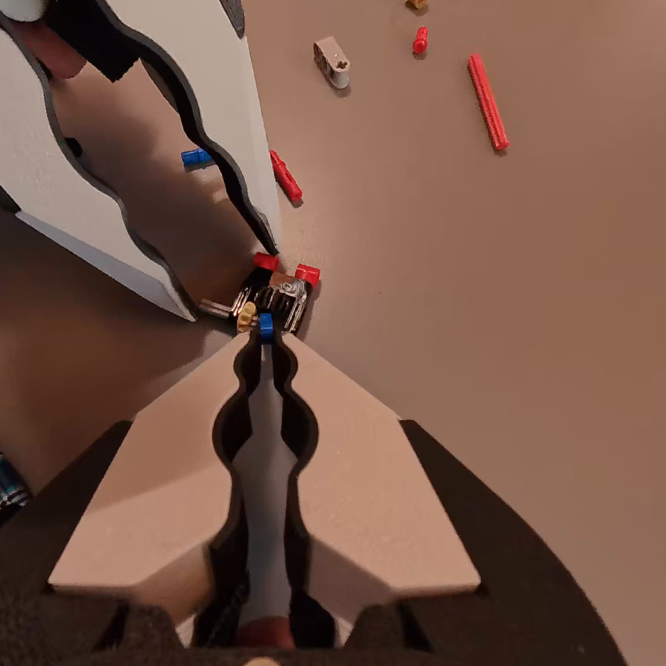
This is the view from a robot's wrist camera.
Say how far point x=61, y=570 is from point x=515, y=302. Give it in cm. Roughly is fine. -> 16 centimeters.
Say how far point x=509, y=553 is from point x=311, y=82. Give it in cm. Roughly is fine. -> 20 centimeters.
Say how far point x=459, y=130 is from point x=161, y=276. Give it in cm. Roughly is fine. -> 14 centimeters.
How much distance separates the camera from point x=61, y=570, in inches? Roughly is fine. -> 2 inches.
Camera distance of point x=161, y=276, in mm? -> 138 millimeters.
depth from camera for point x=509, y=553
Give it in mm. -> 70 millimeters.
